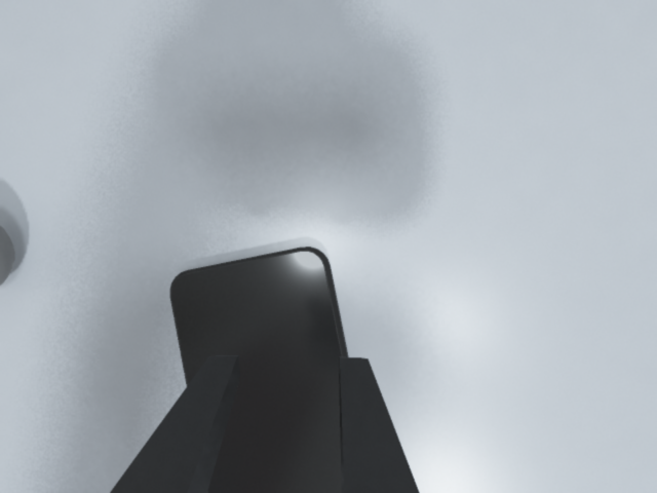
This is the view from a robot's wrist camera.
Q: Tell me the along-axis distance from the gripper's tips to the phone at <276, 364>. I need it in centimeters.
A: The phone at <276, 364> is 5.3cm ahead.
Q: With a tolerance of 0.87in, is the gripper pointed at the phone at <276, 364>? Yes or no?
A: No
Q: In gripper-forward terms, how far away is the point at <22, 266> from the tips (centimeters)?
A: About 9.2cm along the axis.
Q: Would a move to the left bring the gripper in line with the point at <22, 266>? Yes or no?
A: Yes
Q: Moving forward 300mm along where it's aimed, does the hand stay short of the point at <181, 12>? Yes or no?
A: No
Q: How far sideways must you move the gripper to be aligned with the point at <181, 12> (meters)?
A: Roughly 0.058m left.
